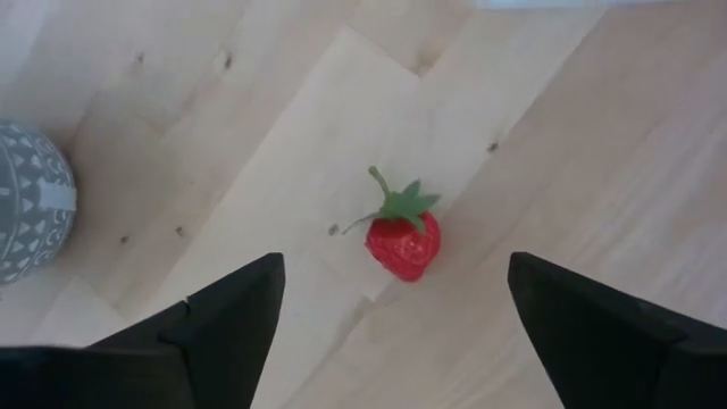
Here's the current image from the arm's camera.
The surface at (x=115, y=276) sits 20.1 centimeters from the camera.
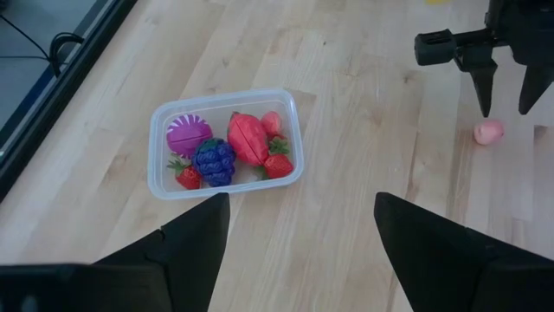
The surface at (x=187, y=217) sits 8.2 centimeters from the camera.
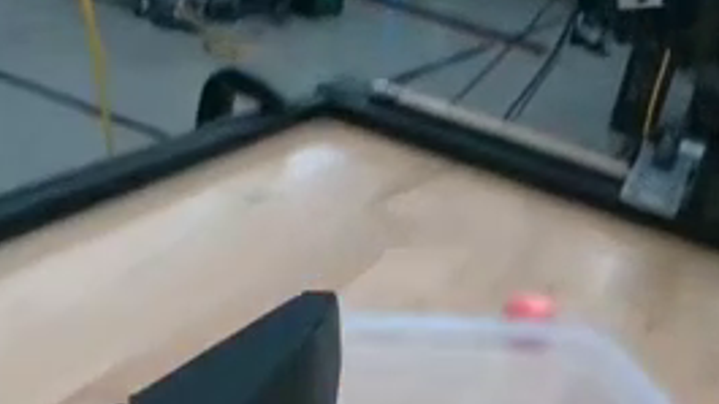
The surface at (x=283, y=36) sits 400.9 centimeters from the camera.
